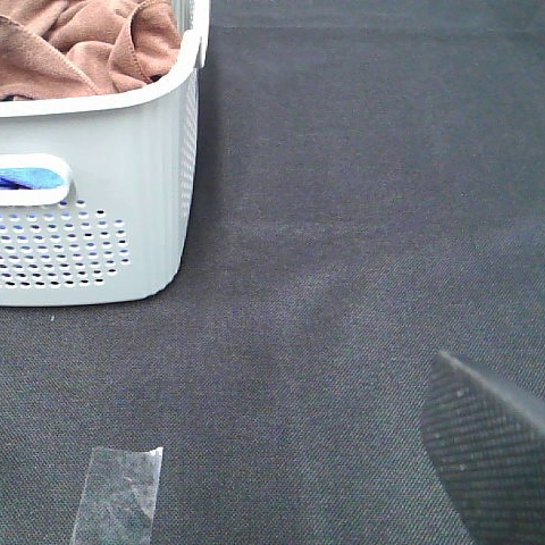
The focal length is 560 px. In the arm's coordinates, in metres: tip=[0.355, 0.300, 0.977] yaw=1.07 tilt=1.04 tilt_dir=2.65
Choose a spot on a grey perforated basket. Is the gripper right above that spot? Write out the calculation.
Grey perforated basket: at (127, 170)
Spot straight below the gripper: below the picture
Error right in the picture ~ -0.042 m
Error up in the picture ~ 0.180 m
Picture right, in the arm's axes = (cos(yaw), sin(yaw)) = (cos(1.07), sin(1.07)) = (0.480, 0.877)
Picture up, in the arm's axes = (-sin(yaw), cos(yaw)) = (-0.877, 0.480)
Move = error right * picture right + error up * picture up = -0.042 * (0.480, 0.877) + 0.180 * (-0.877, 0.480) = (-0.178, 0.050) m
New position = tip + move = (0.355, 0.300) + (-0.178, 0.050) = (0.177, 0.350) m
Distance to move = sqrt((-0.178)**2 + 0.050**2) = 0.185 m
Lined up (within 0.02 m)? 0.185 >= 0.02, so no
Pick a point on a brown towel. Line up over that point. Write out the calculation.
Brown towel: at (48, 51)
Spot straight below the gripper: below the picture
Error right in the picture ~ -0.115 m
Error up in the picture ~ 0.329 m
Picture right, in the arm's axes = (cos(yaw), sin(yaw)) = (cos(1.07), sin(1.07)) = (0.480, 0.877)
Picture up, in the arm's axes = (-sin(yaw), cos(yaw)) = (-0.877, 0.480)
Move = error right * picture right + error up * picture up = -0.115 * (0.480, 0.877) + 0.329 * (-0.877, 0.480) = (-0.344, 0.057) m
New position = tip + move = (0.355, 0.300) + (-0.344, 0.057) = (0.011, 0.357) m
Distance to move = sqrt((-0.344)**2 + 0.057**2) = 0.349 m
Lined up before moving (within 0.02 m)? 0.349 >= 0.02, so no
